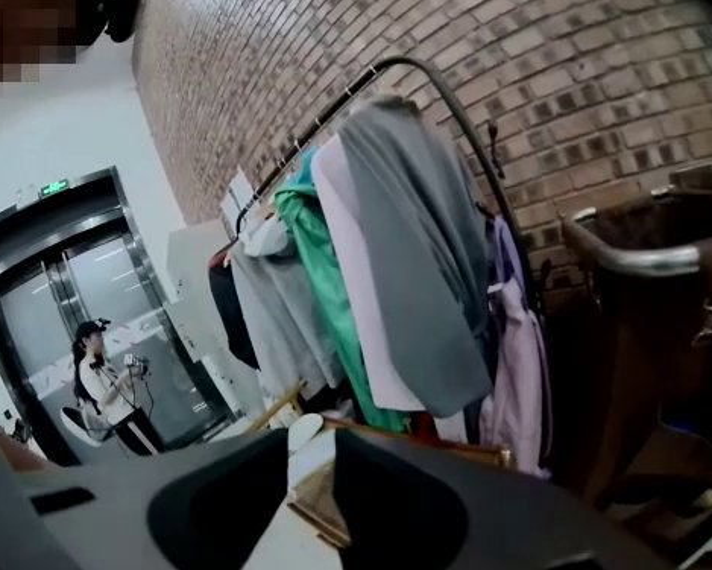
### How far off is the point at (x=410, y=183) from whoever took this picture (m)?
Maybe 0.387 meters.

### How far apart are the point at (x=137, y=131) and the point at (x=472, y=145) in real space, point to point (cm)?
Roughly 344.5 centimeters.

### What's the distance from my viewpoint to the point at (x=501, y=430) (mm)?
Around 399 millimeters.

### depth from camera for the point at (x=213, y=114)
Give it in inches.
Its depth is about 43.5 inches.

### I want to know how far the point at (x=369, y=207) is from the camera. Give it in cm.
It's 32.2 centimeters away.

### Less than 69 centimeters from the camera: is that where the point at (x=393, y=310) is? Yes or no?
Yes

